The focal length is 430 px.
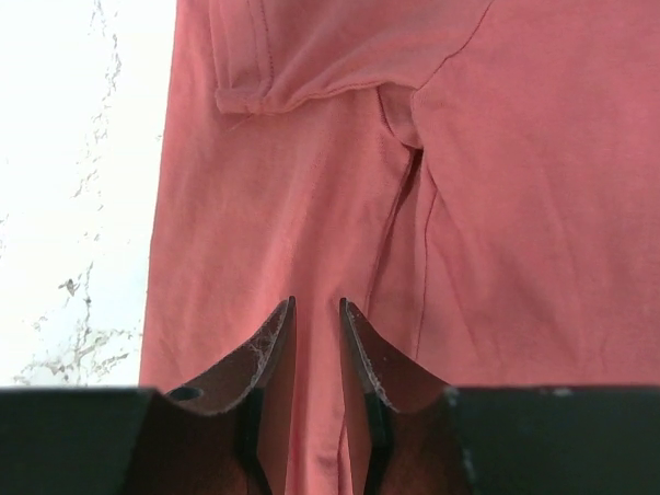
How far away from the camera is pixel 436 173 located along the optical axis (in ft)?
0.496

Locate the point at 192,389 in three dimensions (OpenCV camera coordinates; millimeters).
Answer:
(-25, 26, 77)

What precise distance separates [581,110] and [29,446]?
159mm

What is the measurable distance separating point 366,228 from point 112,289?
0.466 feet

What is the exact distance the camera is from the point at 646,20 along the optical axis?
5.24 inches

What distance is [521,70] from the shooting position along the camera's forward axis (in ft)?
0.468

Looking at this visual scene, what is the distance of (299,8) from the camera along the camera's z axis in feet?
0.571

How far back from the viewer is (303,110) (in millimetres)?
174

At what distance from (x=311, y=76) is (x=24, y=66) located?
195 millimetres

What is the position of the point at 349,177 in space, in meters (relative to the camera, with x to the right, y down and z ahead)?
(0.008, -0.027, 0.164)

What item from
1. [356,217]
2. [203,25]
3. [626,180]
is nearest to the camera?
[626,180]

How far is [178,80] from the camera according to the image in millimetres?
199

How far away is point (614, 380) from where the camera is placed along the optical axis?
0.135 metres

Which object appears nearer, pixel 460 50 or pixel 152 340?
pixel 460 50

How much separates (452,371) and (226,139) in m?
0.133

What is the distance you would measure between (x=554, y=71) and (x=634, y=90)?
2.4 cm

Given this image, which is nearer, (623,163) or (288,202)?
(623,163)

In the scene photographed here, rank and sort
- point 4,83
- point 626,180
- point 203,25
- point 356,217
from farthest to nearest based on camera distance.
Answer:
point 4,83, point 203,25, point 356,217, point 626,180

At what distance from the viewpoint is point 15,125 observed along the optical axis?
0.819ft

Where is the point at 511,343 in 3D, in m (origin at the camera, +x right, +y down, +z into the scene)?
(0.062, 0.033, 0.146)

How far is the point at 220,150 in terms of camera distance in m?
0.188
